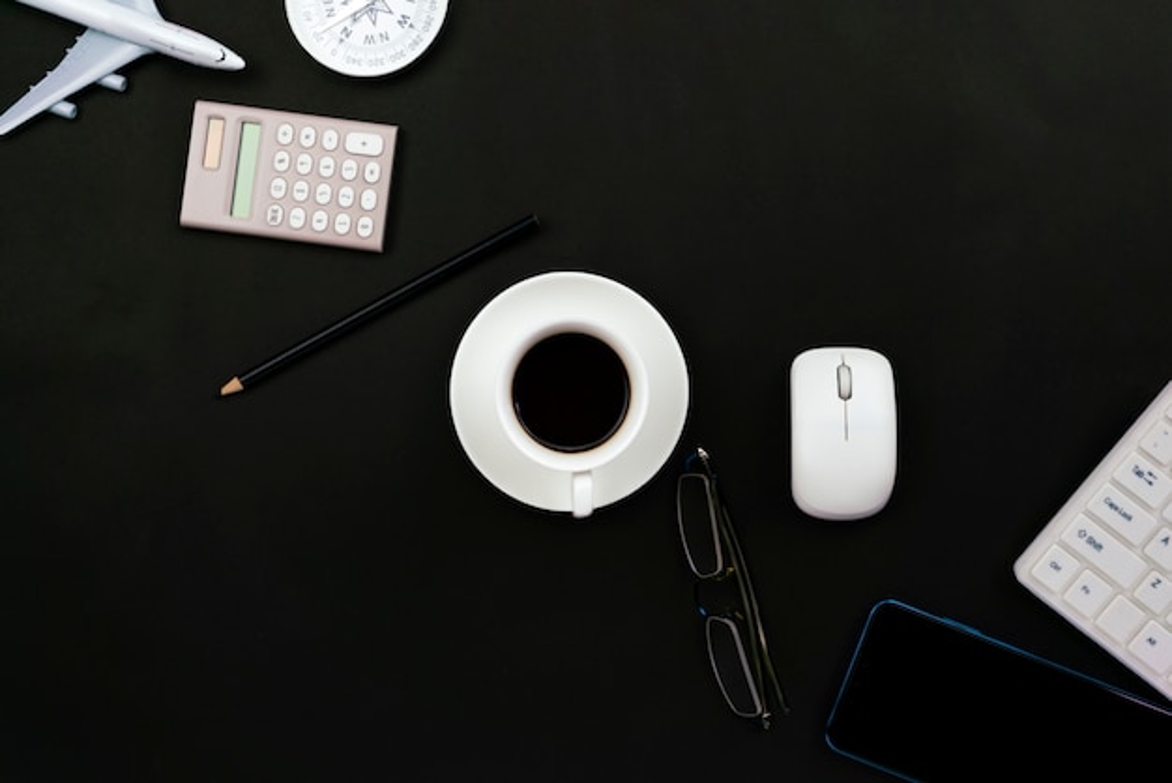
1. Report the depth value at the white computer mouse. Tell me briefly.
Estimated at 68.1cm.
2. Report the depth value at the white calculator. Tell me briefly.
Estimated at 72.1cm.
3. Report the depth value at the eyeglass lens at pixel column 732, row 667. Tell me briefly.
Estimated at 71.7cm.
4. Report the depth value at the eyeglasses. Tell me briefly.
Estimated at 71.8cm.
5. Report the depth value at the black pencil. Tell me briefly.
Estimated at 71.9cm.
6. Can the hand, opened 4cm, get around the white computer mouse?
No
